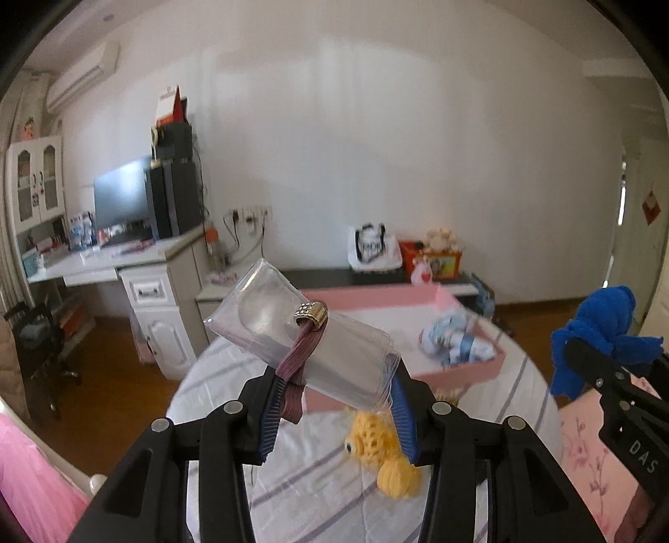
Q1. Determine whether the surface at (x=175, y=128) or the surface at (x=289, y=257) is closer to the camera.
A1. The surface at (x=175, y=128).

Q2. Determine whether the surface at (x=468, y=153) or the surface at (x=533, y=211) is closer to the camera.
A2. The surface at (x=468, y=153).

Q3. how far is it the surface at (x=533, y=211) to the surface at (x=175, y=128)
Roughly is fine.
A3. 2.4 metres.

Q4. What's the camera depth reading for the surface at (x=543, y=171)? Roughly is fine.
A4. 1.3 metres.

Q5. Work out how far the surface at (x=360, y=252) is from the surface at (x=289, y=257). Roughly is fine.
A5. 0.4 metres.

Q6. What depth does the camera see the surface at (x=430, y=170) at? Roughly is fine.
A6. 1.3 metres.

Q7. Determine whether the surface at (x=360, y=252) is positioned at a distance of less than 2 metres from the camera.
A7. Yes.

